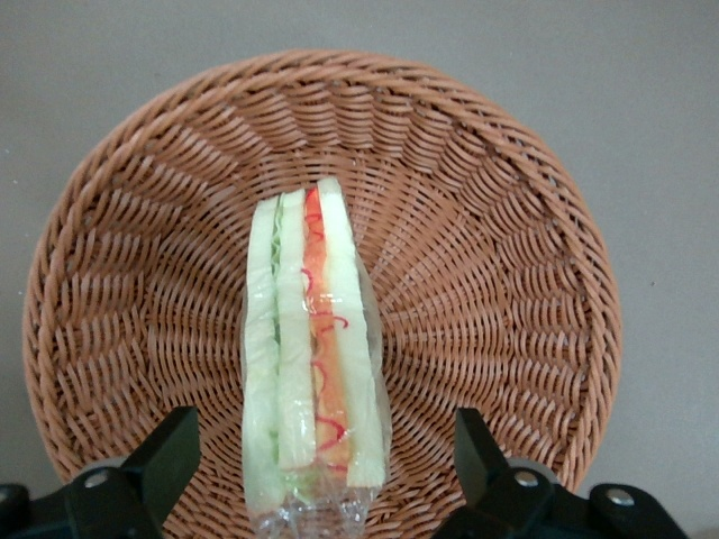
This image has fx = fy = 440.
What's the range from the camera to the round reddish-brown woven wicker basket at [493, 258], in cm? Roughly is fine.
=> roughly 25 centimetres
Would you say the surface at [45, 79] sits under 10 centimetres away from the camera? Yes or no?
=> no
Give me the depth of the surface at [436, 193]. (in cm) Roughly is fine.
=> roughly 25 centimetres
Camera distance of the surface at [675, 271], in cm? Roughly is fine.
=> roughly 27 centimetres
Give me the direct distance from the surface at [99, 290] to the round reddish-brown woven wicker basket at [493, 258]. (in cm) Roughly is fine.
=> roughly 22 centimetres
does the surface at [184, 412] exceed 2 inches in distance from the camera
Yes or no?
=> yes
